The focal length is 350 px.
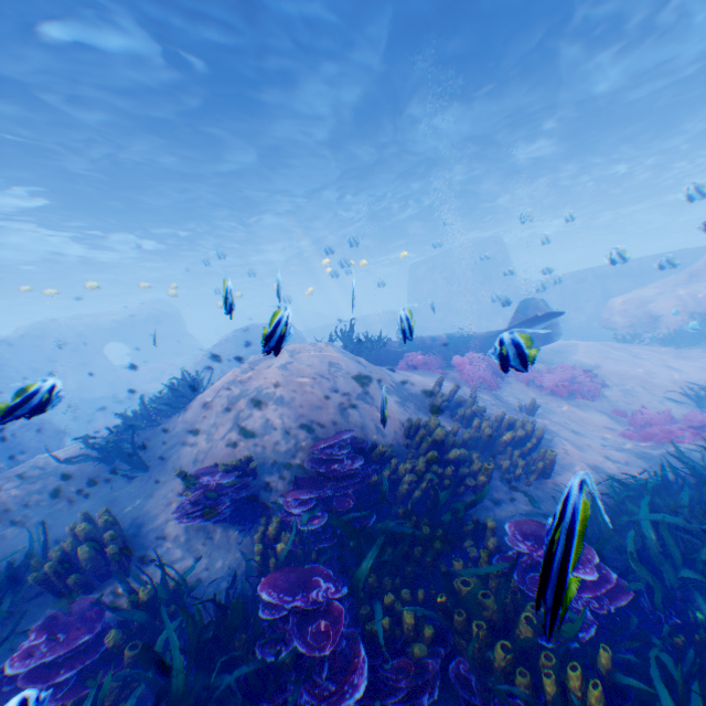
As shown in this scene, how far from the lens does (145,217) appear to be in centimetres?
2138

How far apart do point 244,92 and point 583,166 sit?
21.3 meters

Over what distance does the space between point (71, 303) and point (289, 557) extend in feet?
168

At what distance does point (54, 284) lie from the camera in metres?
33.2

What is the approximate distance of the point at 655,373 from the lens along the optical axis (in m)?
13.1

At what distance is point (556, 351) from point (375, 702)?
565 inches

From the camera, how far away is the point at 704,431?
8594 mm

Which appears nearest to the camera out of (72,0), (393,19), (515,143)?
(72,0)

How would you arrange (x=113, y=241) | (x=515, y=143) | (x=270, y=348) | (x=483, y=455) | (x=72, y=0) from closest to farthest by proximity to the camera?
(x=270, y=348)
(x=483, y=455)
(x=72, y=0)
(x=515, y=143)
(x=113, y=241)

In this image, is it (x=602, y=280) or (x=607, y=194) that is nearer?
(x=602, y=280)

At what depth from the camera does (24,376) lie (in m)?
20.0

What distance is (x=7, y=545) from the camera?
6.47 meters

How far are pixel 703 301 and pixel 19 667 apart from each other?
2482 centimetres

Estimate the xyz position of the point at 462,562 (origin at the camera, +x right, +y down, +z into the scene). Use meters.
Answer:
(1.45, 2.76, 4.66)

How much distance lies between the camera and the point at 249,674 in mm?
3373

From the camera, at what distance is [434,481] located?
5.87 m

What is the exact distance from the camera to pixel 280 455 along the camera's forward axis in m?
6.28

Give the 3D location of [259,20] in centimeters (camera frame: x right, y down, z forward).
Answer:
(-257, -916, 972)

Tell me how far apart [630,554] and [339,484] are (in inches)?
149

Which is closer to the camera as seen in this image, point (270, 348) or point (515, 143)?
point (270, 348)

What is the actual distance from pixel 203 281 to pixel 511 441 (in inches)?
1585

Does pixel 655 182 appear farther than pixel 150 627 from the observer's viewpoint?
Yes

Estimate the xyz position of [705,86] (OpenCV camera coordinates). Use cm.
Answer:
(1569, -1186, 1571)
